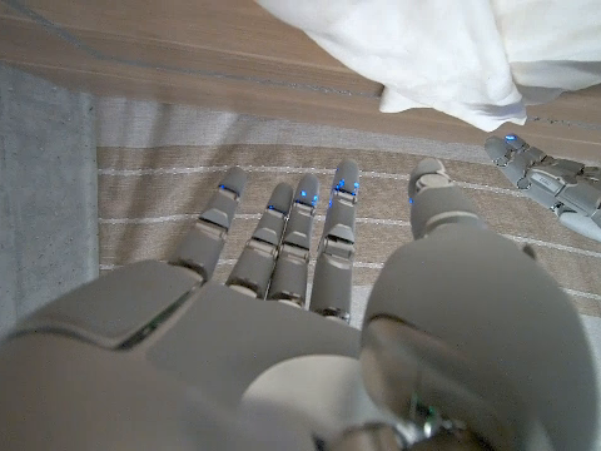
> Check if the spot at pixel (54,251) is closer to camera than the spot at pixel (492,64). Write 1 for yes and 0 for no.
0
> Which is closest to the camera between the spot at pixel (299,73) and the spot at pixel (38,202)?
the spot at pixel (299,73)
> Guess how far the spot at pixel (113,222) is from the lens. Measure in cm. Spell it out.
seventy-two centimetres
